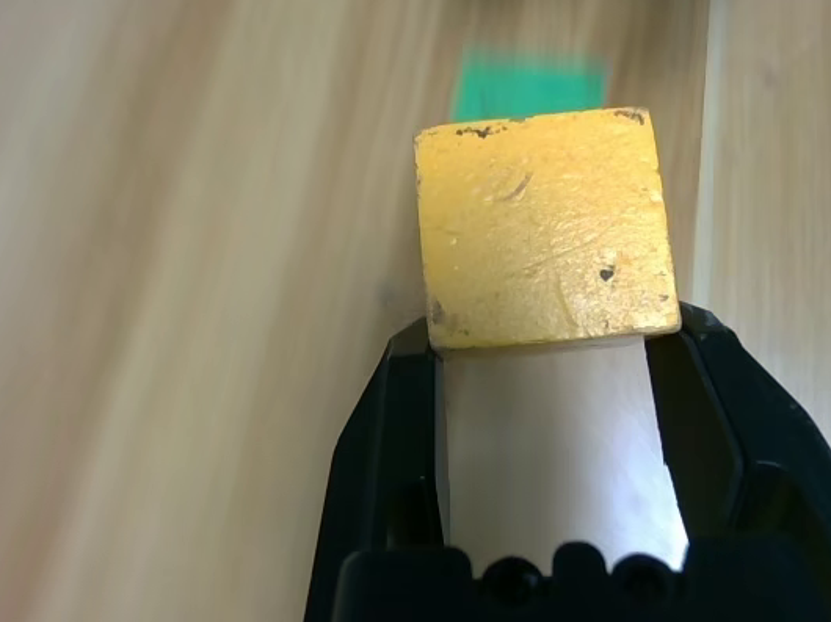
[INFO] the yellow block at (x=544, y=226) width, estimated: 42 millimeters.
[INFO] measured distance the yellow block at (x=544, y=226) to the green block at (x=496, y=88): 174 millimeters.
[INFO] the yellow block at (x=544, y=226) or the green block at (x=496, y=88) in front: The yellow block.
